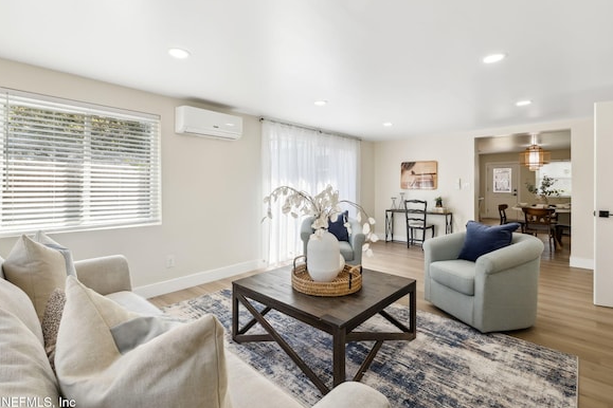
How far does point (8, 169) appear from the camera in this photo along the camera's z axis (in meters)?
2.33

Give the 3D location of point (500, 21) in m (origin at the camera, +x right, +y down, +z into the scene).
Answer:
(1.15, -1.09, 1.85)

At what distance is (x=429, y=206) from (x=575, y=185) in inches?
83.8

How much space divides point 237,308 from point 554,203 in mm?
9381

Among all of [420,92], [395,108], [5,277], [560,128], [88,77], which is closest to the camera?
[5,277]

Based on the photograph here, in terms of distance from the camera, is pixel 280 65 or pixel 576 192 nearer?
pixel 280 65

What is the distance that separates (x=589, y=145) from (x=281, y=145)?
430 cm

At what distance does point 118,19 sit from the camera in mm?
1775

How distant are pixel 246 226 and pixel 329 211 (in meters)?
2.21

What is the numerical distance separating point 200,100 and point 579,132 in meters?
5.15

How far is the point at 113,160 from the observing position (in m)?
2.92

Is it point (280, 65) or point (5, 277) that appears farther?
point (280, 65)

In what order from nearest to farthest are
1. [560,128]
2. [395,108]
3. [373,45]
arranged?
[373,45] → [395,108] → [560,128]

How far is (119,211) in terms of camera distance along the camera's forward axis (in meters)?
2.99

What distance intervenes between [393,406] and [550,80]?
309 cm

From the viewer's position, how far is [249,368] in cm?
119

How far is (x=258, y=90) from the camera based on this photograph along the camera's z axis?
3.09 metres

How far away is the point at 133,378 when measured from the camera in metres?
0.54

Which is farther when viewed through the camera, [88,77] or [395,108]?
[395,108]

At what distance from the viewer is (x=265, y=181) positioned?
424 centimetres

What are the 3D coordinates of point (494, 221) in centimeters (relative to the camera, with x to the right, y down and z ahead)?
(580, 53, 968)

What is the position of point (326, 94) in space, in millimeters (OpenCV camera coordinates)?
(211, -1170, 3257)

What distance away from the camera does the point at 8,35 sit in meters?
1.93
